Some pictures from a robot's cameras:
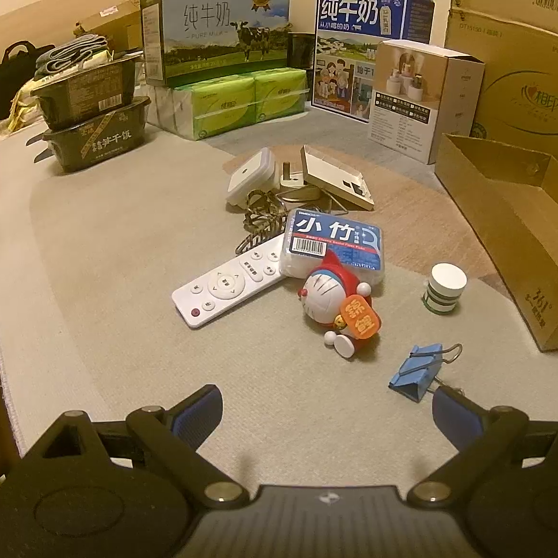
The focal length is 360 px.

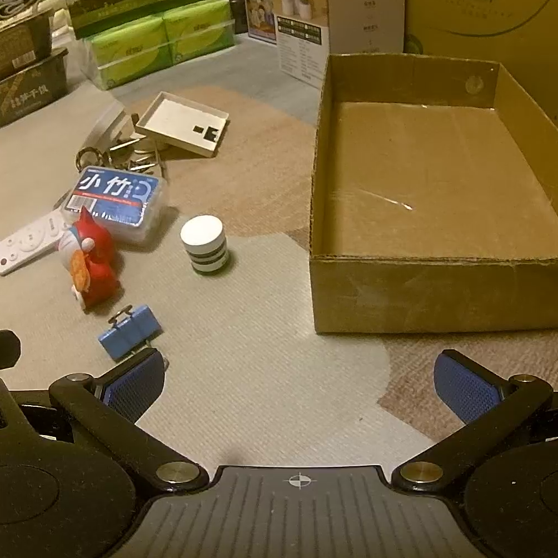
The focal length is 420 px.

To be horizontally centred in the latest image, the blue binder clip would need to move right.
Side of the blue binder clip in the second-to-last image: right.
